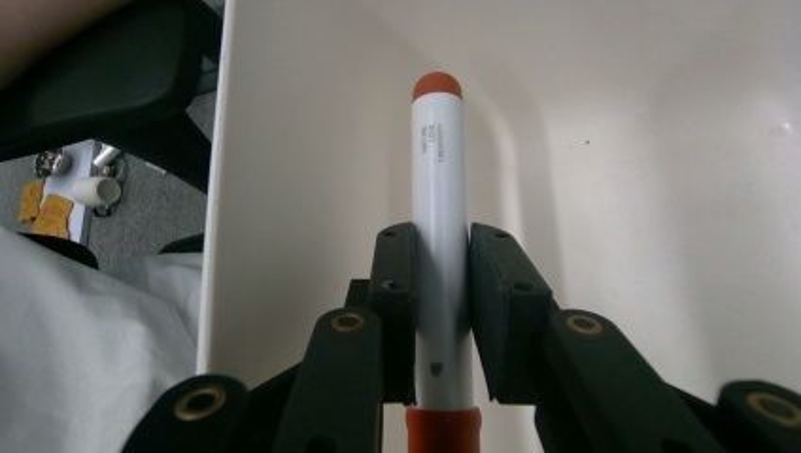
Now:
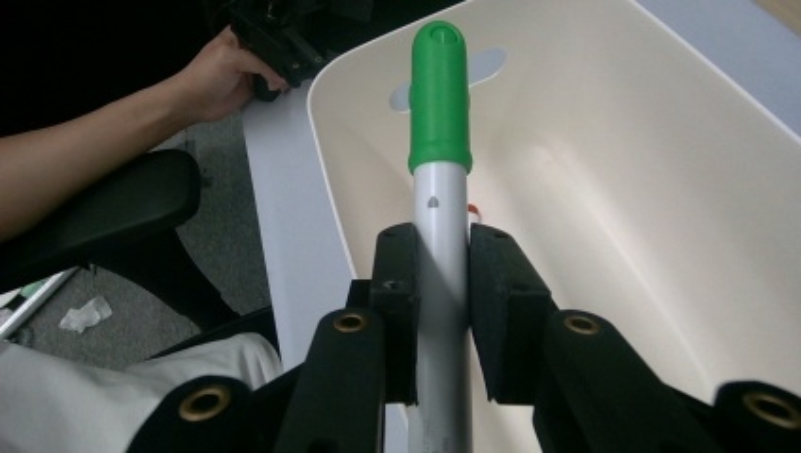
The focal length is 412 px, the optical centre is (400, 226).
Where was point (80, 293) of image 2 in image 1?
hidden
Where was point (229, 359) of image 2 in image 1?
hidden
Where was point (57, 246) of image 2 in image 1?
[28, 119]
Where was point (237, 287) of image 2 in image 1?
hidden
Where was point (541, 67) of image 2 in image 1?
out of view
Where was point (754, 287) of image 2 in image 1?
out of view
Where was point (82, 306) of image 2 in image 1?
hidden
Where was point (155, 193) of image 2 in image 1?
[138, 68]
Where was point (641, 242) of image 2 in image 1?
out of view
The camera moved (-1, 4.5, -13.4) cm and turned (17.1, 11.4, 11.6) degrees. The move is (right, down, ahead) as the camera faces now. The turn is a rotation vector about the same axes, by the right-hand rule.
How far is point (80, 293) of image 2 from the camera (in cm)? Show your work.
In image 1: hidden, so can't triangulate
Depth ≈ 125.4 cm
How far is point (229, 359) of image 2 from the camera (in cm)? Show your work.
In image 1: hidden, so can't triangulate
Depth ≈ 41.0 cm
